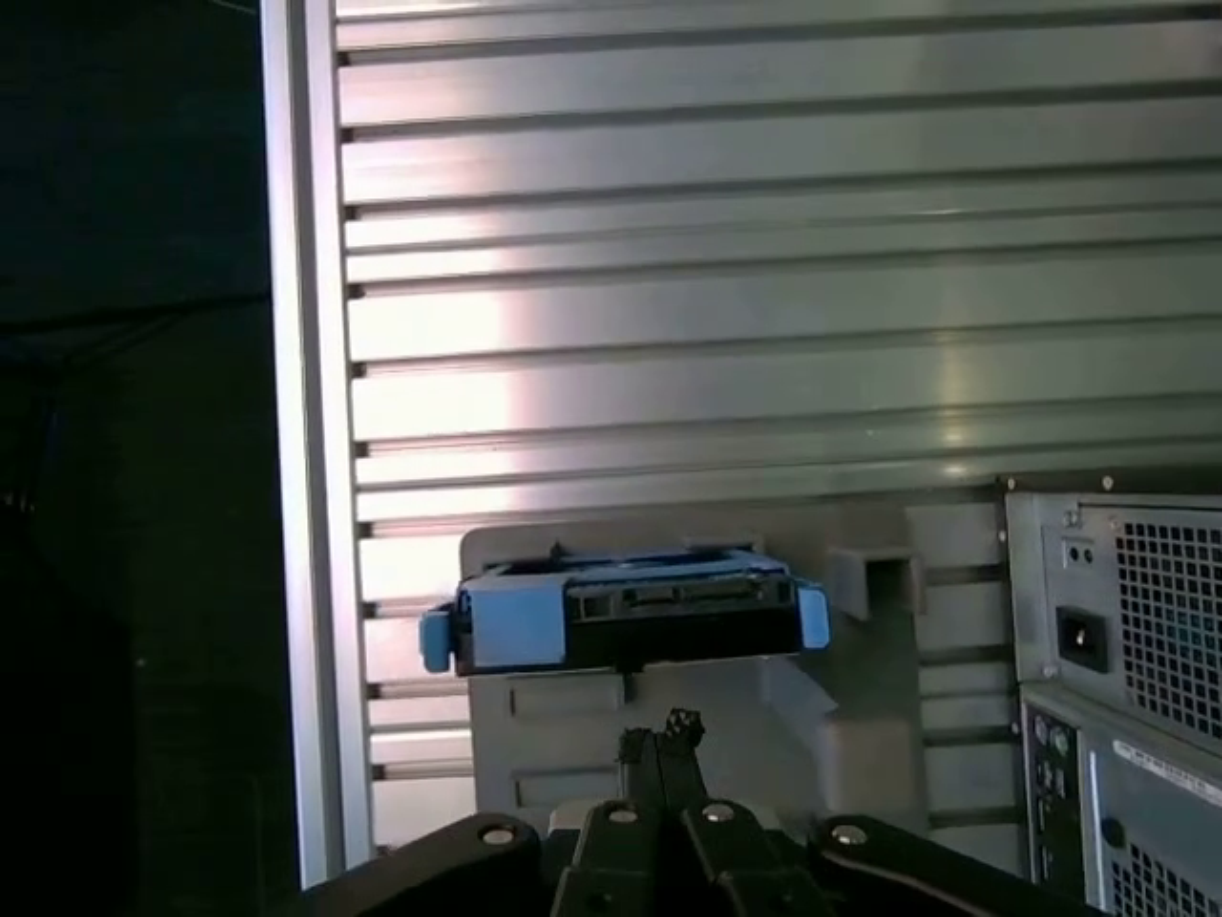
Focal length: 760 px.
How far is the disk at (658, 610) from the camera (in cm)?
21.0
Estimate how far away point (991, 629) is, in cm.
37.1
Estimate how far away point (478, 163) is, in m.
0.38
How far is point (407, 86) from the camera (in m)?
0.38
